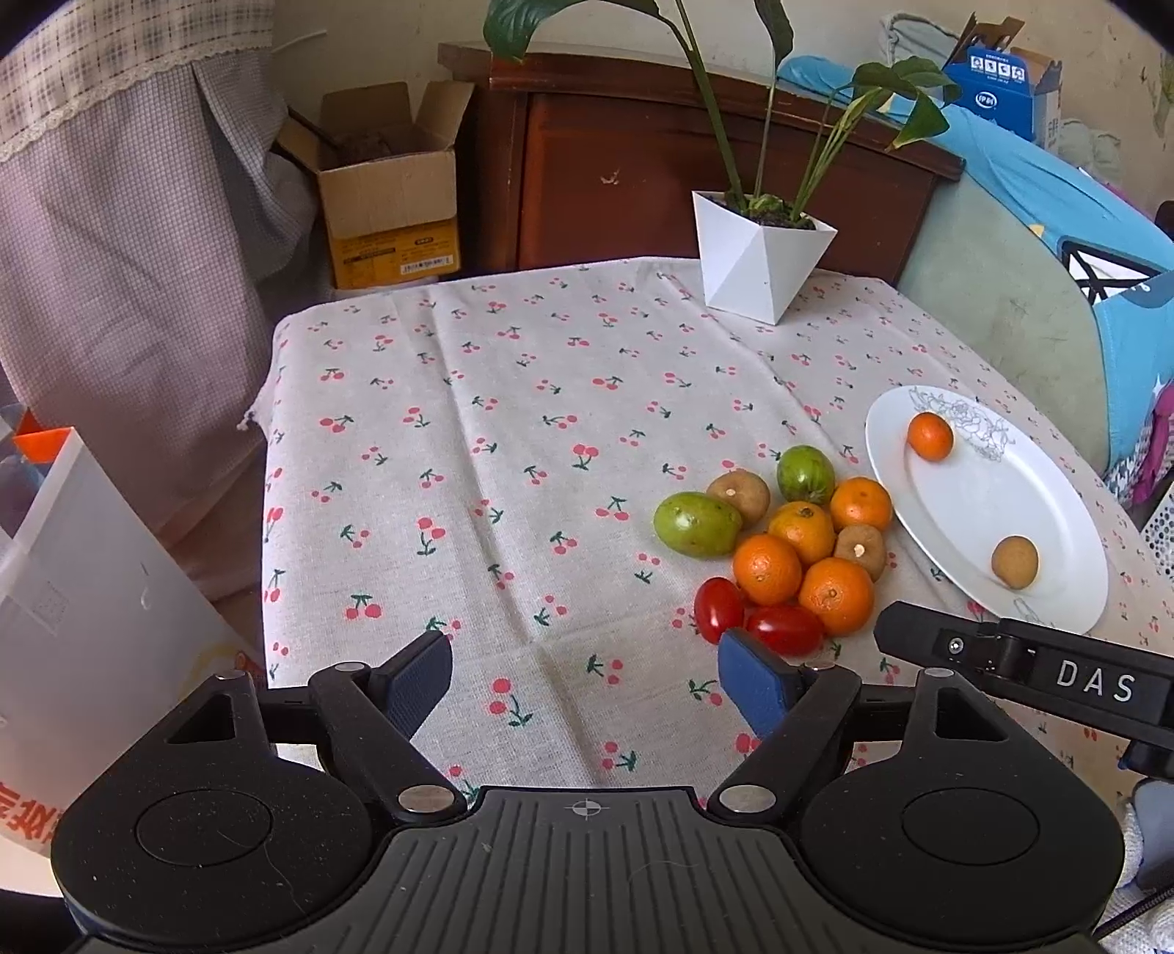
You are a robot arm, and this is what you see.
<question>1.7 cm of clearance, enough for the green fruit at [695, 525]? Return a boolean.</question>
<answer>False</answer>
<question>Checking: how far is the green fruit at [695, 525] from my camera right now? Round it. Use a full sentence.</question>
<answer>Along the camera's viewing axis, the green fruit at [695, 525] is 22 cm out.</answer>
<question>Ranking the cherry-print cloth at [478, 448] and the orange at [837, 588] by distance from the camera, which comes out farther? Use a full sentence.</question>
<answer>Looking at the cherry-print cloth at [478, 448] and the orange at [837, 588], the one further back is the cherry-print cloth.</answer>
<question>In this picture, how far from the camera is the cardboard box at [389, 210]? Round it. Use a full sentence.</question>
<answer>Measured from the camera, the cardboard box at [389, 210] is 42 cm away.</answer>
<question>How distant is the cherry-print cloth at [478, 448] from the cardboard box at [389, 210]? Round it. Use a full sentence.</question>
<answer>The distance of the cardboard box at [389, 210] from the cherry-print cloth at [478, 448] is about 32 cm.</answer>
